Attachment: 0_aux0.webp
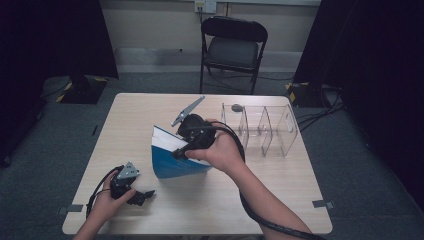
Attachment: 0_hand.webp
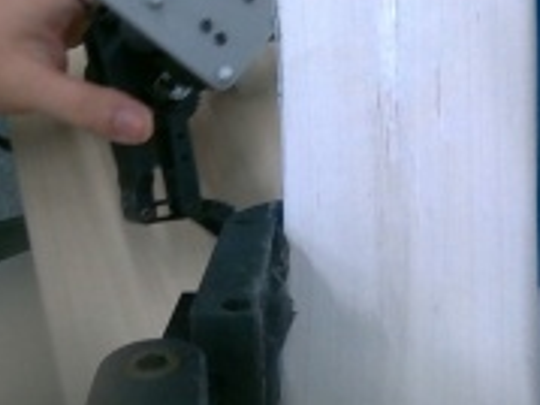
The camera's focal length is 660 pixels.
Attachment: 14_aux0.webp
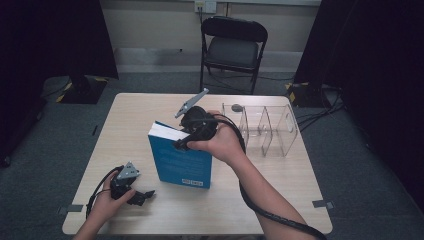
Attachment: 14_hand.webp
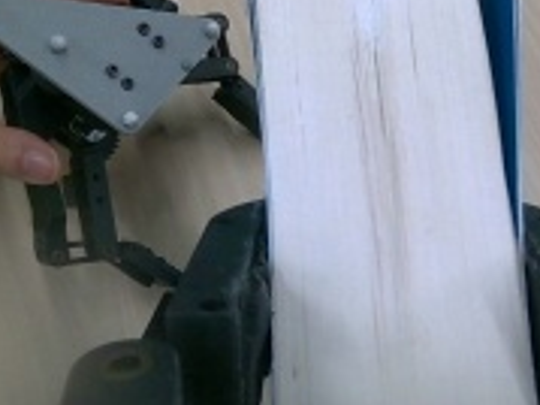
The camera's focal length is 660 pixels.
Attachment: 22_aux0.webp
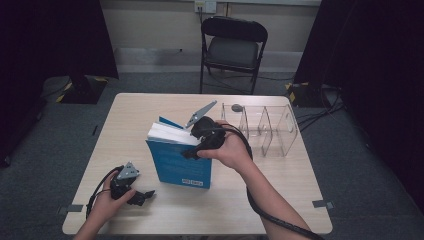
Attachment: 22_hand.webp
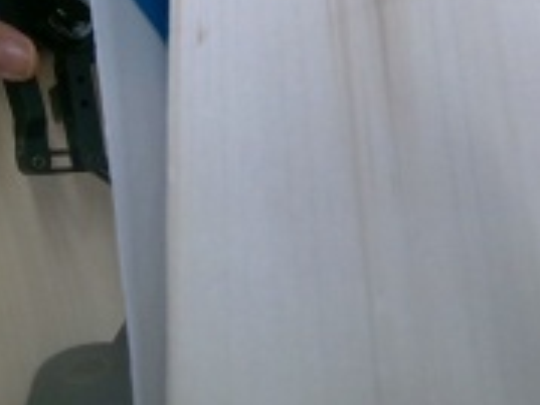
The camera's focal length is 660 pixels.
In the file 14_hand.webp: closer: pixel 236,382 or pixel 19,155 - Pixel 236,382
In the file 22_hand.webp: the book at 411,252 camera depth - 6.0 cm
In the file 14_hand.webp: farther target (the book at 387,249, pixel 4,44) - Pixel 4,44
